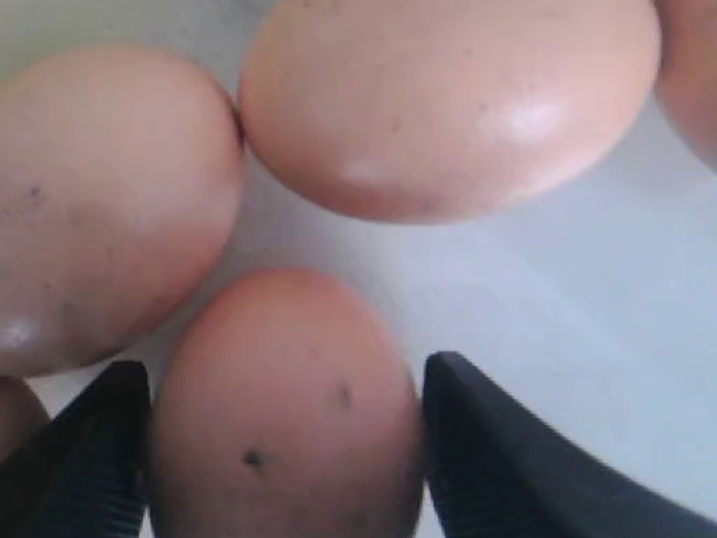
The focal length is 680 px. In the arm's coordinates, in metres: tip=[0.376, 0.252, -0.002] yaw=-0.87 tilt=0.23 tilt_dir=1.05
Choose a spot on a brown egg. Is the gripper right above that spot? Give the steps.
Brown egg: at (288, 452)
Going straight down, the gripper lands at: (284, 408)
Error right in the image ≈ 0.001 m
Error up in the image ≈ 0.008 m, after correcting for the viewing angle (in raw pixels, the point is below the landing spot)
Image right, in the arm's axes = (cos(yaw), sin(yaw)) = (cos(-0.87), sin(-0.87)) = (0.645, -0.764)
Image up, in the arm's axes = (-sin(yaw), cos(yaw)) = (0.764, 0.645)
Move = error right · image right + error up · image up = 0.001 · (0.645, -0.764) + 0.008 · (0.764, 0.645) = (0.007, 0.004) m
New position = tip + move = (0.376, 0.252) + (0.007, 0.004) = (0.383, 0.256) m
Distance to move = √(0.007² + 0.004²) = 0.008 m
Lined up (within 0.02 m)? 0.008 < 0.02, so yes
